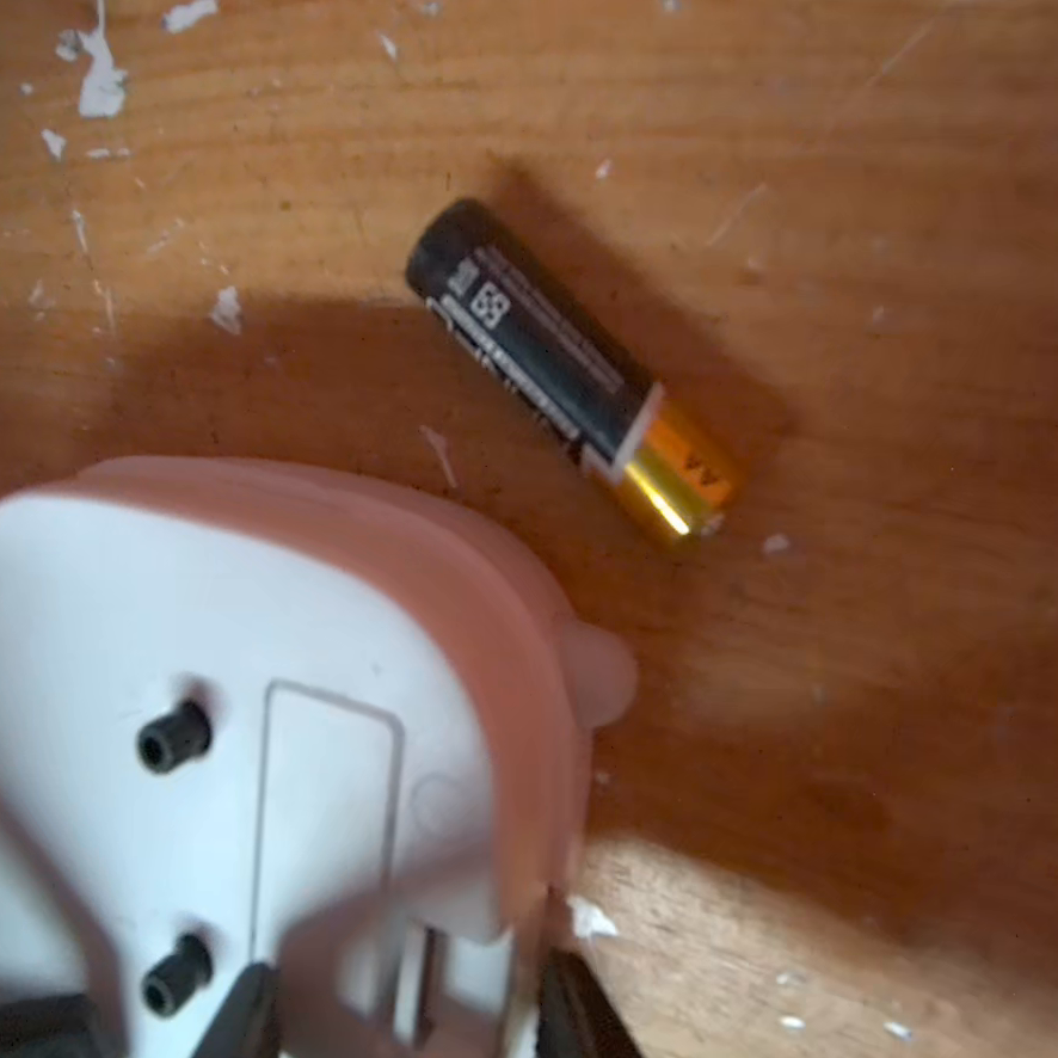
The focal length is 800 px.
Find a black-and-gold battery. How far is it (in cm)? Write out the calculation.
Pixel: (510, 312)
Opposite edges: (427, 231), (720, 524)
Apparent size = √((720 − 427)² + (524 − 231)²) = 414 px
True size ≈ 4.9 cm
Distance = focal length × true size ÷ apparent size = 800 × 4.9 ÷ 414 = 9.5 cm
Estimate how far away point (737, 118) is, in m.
0.097
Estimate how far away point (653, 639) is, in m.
0.111
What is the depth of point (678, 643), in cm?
10.9
